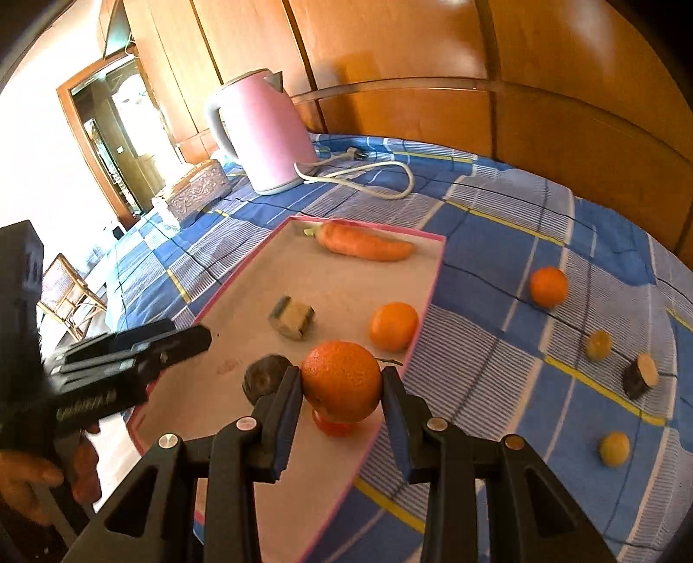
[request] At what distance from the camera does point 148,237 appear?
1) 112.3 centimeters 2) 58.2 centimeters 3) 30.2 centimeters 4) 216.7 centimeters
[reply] 2
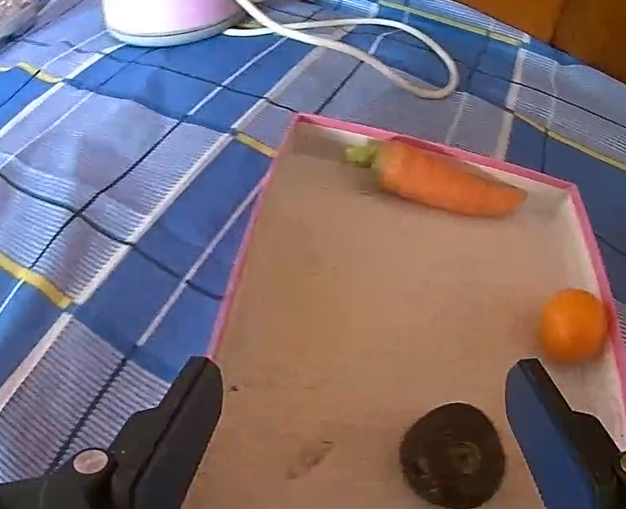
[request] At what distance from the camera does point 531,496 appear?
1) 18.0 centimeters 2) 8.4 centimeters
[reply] 1
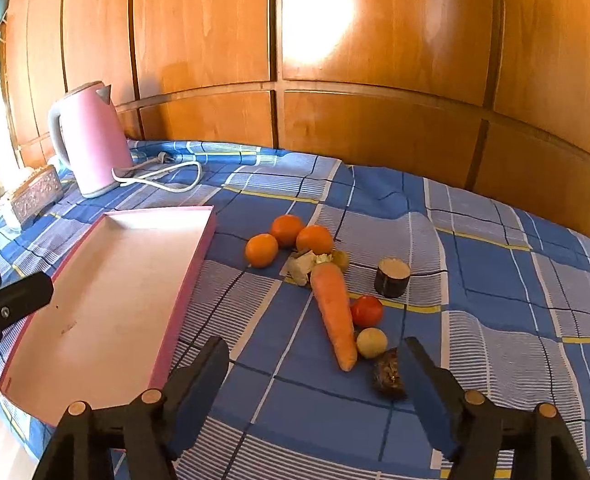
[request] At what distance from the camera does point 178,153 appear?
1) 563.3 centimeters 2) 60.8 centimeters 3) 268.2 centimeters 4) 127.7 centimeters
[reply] 2
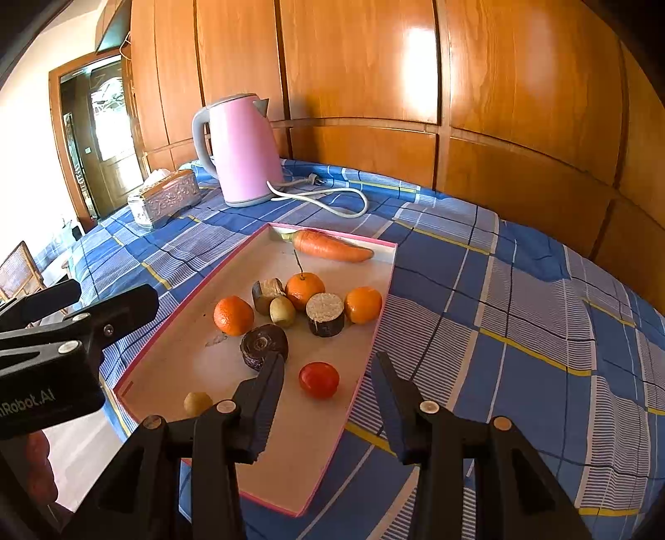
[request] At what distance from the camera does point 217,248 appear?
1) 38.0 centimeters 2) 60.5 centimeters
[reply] 1
